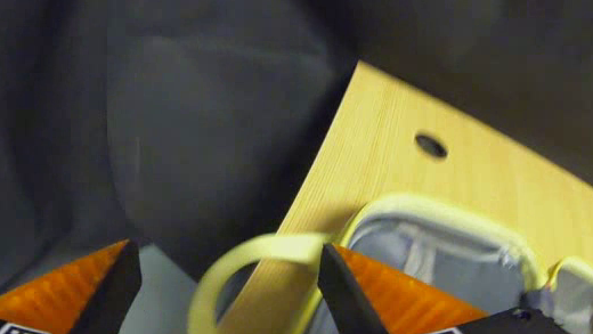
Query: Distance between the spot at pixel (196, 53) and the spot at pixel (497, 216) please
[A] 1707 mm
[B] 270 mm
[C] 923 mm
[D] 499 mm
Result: [D] 499 mm
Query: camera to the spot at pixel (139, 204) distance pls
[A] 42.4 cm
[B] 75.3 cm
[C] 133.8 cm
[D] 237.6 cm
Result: [B] 75.3 cm
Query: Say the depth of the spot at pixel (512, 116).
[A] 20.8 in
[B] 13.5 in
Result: [A] 20.8 in
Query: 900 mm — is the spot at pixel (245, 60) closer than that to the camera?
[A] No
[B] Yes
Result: [B] Yes
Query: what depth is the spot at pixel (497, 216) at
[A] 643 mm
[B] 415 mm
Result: [B] 415 mm
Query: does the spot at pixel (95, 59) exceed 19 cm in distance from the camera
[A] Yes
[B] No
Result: [A] Yes
